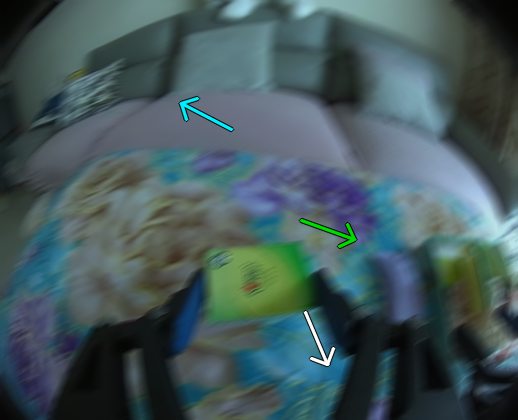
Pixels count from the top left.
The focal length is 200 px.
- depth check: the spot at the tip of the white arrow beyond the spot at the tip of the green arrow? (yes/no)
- No
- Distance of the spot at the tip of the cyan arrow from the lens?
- Around 52 cm
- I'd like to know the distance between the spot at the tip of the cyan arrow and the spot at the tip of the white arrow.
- Around 70 cm
